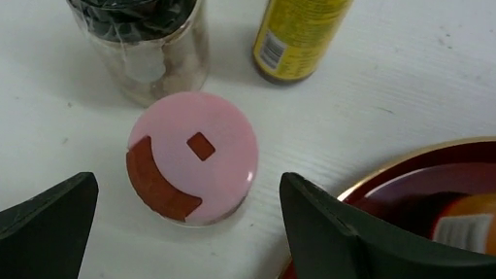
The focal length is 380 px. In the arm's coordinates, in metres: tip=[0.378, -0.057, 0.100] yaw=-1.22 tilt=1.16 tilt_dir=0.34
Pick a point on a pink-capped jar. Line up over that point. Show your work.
Pink-capped jar: pixel (192, 156)
Spot straight below the gripper: (186, 181)
Error right in the picture: about 0.002 m
Error up in the picture: about 0.006 m
Picture right, in the arm's axes = (cos(yaw), sin(yaw)) = (cos(-1.22), sin(-1.22)) = (0.344, -0.939)
Picture up, in the arm's axes = (-sin(yaw), cos(yaw)) = (0.939, 0.344)
Move = error right * picture right + error up * picture up = 0.002 * (0.344, -0.939) + 0.006 * (0.939, 0.344) = (0.006, 0.000) m
New position = tip + move = (0.378, -0.057) + (0.006, 0.000) = (0.384, -0.057) m
Length of the move = sqrt(0.006^2 + 0.000^2) = 0.006 m
Already lined up (within 0.02 m)? 0.006 < 0.02, so yes
